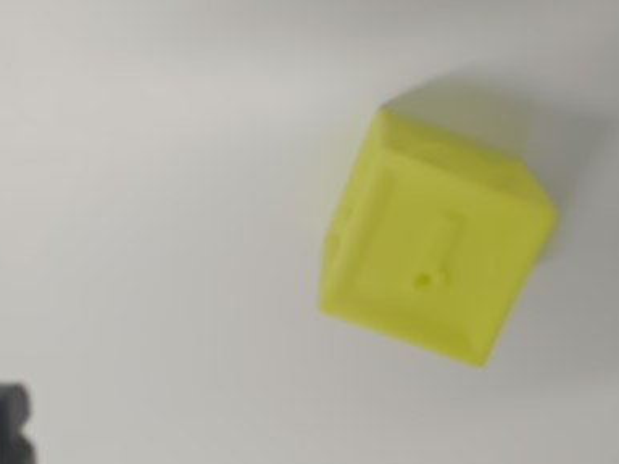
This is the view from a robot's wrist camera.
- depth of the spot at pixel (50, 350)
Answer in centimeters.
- roughly 31.0 centimeters
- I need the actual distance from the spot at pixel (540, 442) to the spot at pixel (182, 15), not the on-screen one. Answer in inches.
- roughly 8.1 inches
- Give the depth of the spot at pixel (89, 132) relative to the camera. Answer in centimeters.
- roughly 28.0 centimeters
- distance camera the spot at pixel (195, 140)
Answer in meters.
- roughly 0.279 meters
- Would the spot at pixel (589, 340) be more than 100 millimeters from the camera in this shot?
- yes
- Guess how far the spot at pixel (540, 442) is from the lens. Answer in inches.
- roughly 12.4 inches
